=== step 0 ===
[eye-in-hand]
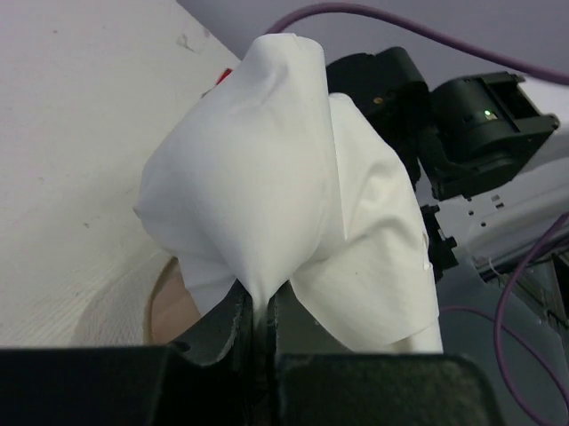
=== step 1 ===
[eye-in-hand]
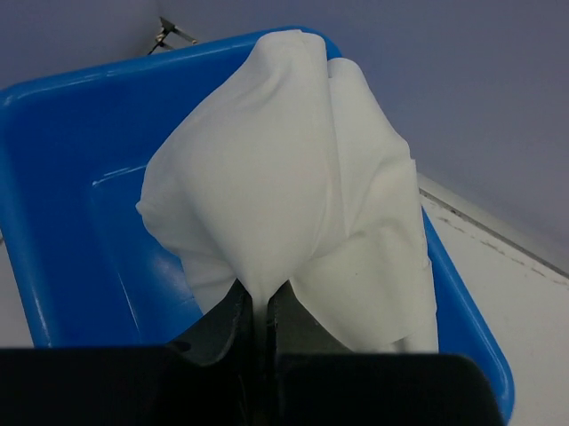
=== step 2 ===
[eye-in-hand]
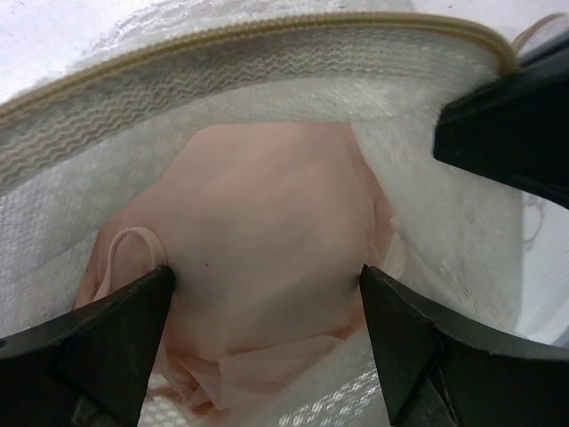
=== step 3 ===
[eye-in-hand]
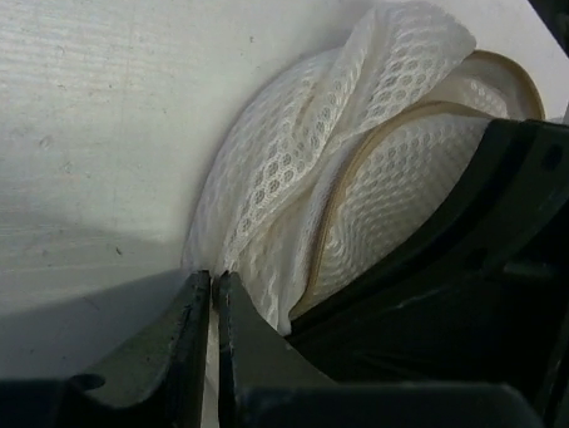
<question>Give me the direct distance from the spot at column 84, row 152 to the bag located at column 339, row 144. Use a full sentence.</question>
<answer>A string stretched from the spot at column 84, row 152 to the bag located at column 339, row 144 would measure 7.4 cm.</answer>
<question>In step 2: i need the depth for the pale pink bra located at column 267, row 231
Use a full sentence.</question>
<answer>The camera sees the pale pink bra located at column 267, row 231 at a depth of 14.1 cm.</answer>
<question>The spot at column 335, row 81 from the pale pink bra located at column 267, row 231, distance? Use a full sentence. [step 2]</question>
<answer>The vector from the spot at column 335, row 81 to the pale pink bra located at column 267, row 231 has a length of 8.5 cm.</answer>
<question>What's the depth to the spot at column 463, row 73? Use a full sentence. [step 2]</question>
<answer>The z-distance from the camera to the spot at column 463, row 73 is 6.6 cm.</answer>
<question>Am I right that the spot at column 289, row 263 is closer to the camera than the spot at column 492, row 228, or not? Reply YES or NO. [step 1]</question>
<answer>YES.</answer>
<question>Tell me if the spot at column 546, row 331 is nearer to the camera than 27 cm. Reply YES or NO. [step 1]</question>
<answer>NO.</answer>
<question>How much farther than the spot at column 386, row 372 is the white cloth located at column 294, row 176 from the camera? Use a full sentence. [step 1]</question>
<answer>The white cloth located at column 294, row 176 is more remote from the camera than the spot at column 386, row 372 by 8.6 cm.</answer>
